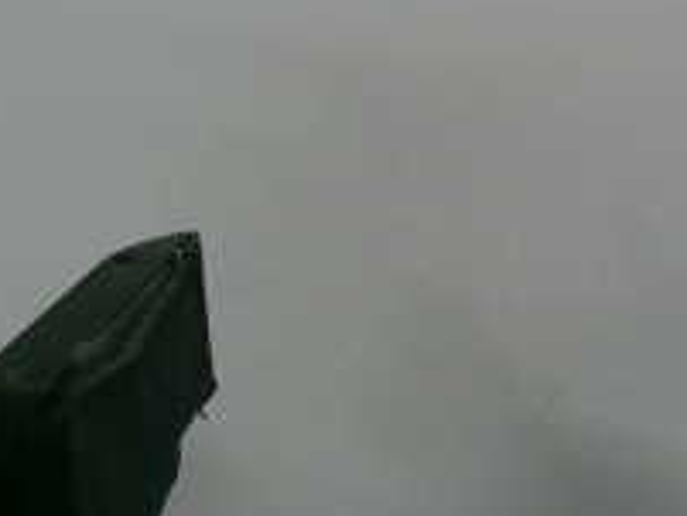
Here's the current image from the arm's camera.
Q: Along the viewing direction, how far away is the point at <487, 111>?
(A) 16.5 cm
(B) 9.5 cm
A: (A) 16.5 cm
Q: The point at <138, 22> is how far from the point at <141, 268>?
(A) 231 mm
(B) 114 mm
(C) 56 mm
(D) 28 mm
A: (B) 114 mm
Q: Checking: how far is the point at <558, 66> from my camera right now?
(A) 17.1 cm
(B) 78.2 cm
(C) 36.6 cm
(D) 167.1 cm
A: (A) 17.1 cm
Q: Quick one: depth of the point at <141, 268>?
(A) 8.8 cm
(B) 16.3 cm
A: (A) 8.8 cm
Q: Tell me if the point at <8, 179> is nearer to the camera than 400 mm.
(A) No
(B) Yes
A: (B) Yes
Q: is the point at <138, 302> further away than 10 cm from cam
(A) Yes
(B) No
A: (B) No
